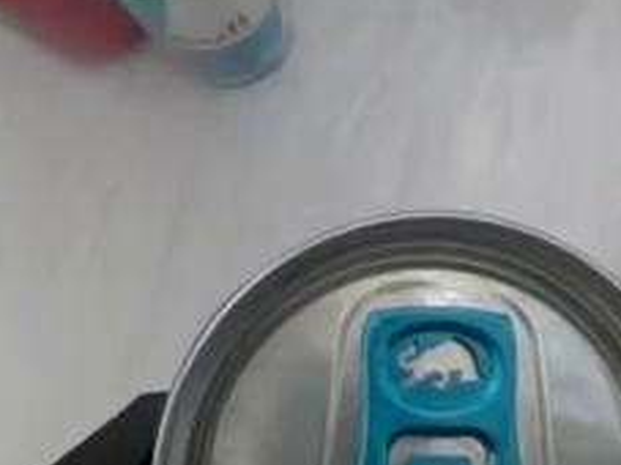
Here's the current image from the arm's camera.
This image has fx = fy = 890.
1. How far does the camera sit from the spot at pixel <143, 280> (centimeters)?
37.1 cm
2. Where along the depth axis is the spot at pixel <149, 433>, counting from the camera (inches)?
3.6 in
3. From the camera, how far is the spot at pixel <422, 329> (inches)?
3.5 in
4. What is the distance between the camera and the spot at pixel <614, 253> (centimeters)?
35.5 cm
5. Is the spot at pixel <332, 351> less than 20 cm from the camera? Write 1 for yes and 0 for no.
1
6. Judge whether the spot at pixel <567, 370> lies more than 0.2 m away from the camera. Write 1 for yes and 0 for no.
0
